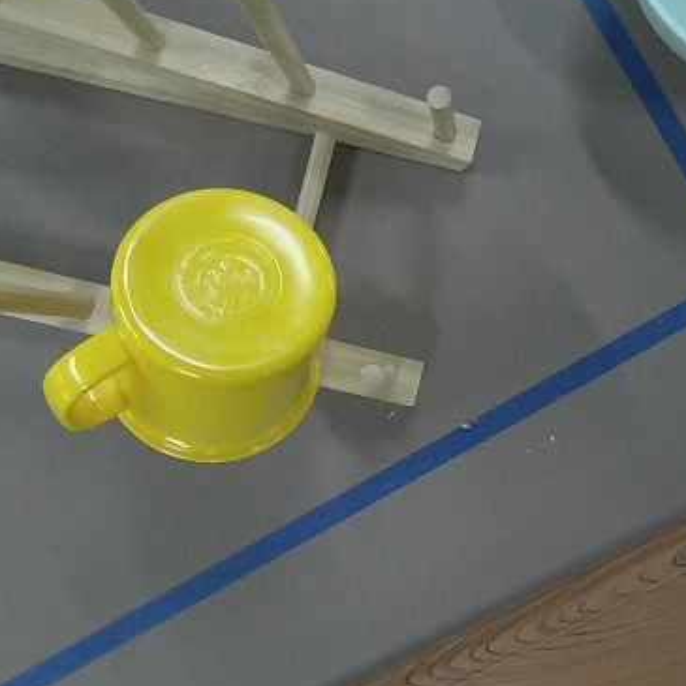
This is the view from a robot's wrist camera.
Question: Compared with the left side of the image, does the right side show more or less of the yellow cup?
Answer: Less.

Question: Which way should the yellow cup slide to reach the nearer side edge of the photo, right or left?
Answer: Left.

